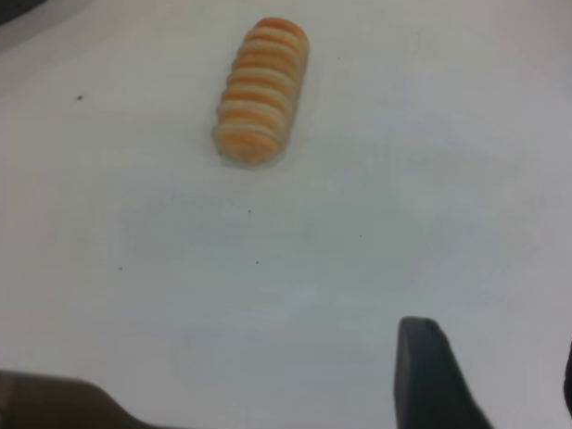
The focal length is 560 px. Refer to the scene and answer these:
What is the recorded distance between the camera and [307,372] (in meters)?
0.408

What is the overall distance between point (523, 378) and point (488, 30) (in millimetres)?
332

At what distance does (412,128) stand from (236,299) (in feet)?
0.717

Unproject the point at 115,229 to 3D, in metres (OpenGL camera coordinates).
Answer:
(-0.137, -0.012, -0.453)

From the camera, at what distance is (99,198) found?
0.464 metres

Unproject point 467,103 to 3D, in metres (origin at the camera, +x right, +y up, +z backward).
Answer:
(0.165, 0.101, -0.517)

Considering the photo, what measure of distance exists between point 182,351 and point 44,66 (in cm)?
29.9

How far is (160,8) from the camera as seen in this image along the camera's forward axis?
557 mm

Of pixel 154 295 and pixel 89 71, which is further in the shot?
pixel 89 71

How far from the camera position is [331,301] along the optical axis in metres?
0.431

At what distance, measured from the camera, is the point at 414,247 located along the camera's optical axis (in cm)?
45.3

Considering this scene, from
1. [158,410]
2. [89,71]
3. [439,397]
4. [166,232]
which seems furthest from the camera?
[89,71]

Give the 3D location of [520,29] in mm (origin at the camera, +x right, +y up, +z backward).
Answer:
(228, 181, -557)

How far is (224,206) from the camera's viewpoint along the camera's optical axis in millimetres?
465

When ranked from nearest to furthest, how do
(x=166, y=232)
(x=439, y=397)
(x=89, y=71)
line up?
(x=439, y=397), (x=166, y=232), (x=89, y=71)

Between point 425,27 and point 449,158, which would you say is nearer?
point 449,158

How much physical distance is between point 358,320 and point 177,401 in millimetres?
143

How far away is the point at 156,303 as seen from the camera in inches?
16.80

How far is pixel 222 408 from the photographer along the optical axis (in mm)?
395

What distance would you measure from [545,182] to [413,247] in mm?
132

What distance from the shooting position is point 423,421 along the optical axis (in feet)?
0.282

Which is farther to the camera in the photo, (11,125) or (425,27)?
(425,27)

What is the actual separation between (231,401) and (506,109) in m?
0.348
